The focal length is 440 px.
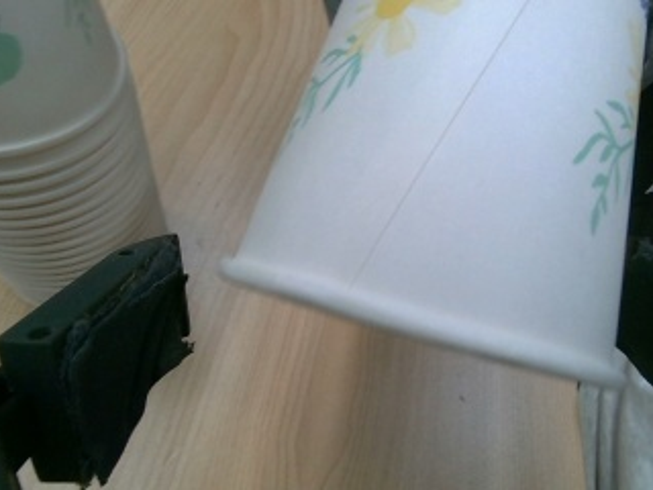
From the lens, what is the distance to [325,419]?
0.196 metres

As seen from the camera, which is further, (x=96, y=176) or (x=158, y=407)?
(x=158, y=407)

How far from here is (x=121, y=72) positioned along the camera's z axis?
14.2 centimetres

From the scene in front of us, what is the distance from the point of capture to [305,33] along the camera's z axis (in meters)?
0.338

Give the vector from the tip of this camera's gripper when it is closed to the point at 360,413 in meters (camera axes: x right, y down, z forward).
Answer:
(-0.001, 0.069, 0.087)

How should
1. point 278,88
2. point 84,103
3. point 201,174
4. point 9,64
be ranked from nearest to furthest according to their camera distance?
point 9,64, point 84,103, point 201,174, point 278,88

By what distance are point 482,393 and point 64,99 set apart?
20.7cm

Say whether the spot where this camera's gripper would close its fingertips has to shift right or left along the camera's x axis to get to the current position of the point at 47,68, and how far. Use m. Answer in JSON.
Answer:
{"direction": "left", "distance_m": 0.086}

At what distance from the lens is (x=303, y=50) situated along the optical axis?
328 mm

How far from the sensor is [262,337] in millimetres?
211

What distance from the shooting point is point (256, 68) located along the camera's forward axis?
0.309 m

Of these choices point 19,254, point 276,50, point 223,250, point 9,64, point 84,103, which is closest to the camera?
point 9,64

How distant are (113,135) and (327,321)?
0.126 meters

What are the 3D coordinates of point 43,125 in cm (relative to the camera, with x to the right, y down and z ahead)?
(-7.6, -3.2, 12.3)

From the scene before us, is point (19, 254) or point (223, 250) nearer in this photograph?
point (19, 254)

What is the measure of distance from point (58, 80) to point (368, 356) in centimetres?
16.3

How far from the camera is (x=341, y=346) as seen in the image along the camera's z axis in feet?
0.706

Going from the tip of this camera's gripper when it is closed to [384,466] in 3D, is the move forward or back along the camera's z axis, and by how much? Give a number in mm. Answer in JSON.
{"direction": "forward", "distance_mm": 77}

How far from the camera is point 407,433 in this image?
0.651 feet

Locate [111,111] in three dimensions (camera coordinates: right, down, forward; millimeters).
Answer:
(-66, -41, 139)

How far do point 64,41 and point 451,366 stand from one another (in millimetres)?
200

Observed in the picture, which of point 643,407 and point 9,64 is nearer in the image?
point 9,64

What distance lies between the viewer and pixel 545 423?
21.1cm

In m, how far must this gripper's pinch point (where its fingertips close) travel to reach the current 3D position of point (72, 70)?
0.099

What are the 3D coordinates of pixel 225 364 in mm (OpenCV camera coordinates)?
(-45, 54, 202)

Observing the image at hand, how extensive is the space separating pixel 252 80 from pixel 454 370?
224mm

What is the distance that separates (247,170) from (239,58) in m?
0.101
